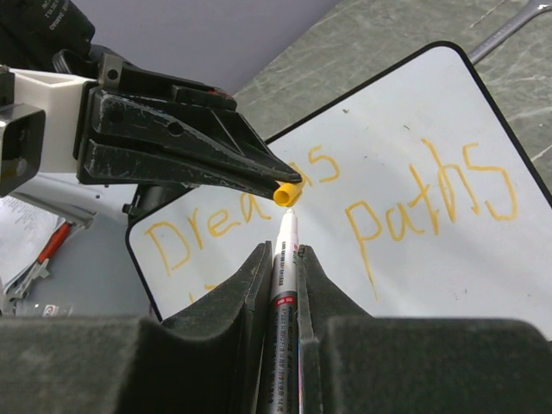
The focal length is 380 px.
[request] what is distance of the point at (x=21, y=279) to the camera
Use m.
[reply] Approx. 0.884 meters
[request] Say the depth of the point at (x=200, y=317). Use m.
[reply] Approx. 0.079 meters
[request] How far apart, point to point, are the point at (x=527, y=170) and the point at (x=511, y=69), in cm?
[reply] Approx. 23.1 centimeters
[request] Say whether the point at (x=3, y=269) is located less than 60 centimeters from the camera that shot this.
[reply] Nope
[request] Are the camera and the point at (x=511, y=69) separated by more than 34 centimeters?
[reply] Yep
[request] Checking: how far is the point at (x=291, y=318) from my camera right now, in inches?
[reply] Approx. 4.0 inches
